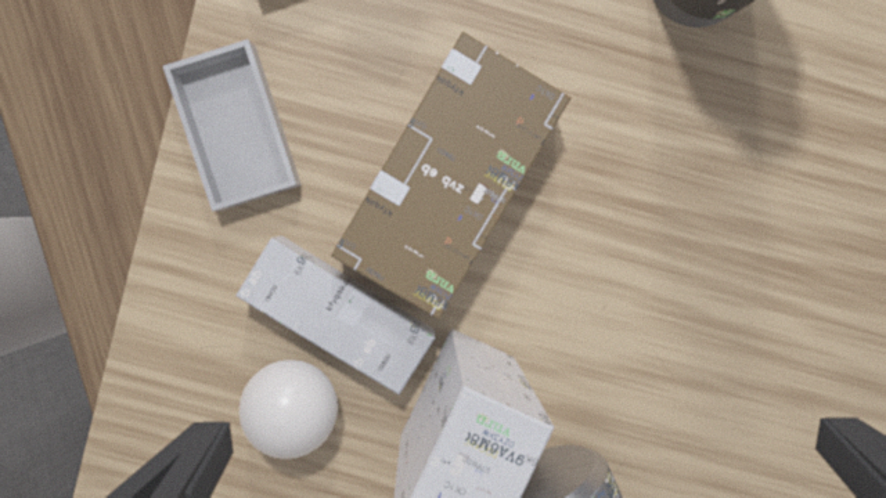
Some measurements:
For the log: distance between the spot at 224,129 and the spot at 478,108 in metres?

Roughly 0.12 m

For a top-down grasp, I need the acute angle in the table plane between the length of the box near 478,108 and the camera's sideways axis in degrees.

Roughly 59 deg

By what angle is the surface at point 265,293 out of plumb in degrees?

Roughly 90 deg

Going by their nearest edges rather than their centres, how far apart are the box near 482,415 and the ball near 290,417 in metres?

Roughly 0.03 m

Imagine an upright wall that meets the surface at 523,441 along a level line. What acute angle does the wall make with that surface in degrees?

Roughly 90 deg

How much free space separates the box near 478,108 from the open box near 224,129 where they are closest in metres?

Roughly 0.03 m

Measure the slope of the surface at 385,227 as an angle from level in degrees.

Roughly 0 deg

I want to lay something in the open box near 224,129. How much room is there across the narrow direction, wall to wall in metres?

Roughly 0.03 m

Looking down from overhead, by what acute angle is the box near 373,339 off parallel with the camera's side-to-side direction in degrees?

Roughly 32 deg

